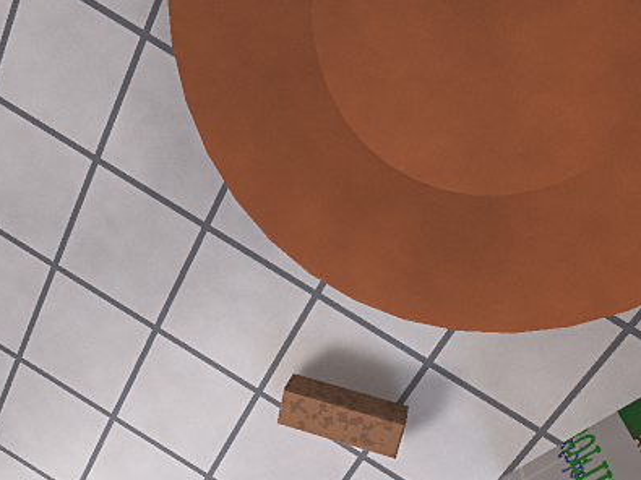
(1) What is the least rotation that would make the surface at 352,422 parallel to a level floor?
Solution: 0 deg
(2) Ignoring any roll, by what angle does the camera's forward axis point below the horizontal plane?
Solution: 74 deg
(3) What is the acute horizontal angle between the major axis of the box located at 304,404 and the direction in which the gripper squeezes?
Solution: 11 deg
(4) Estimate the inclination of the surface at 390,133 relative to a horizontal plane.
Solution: 0 deg
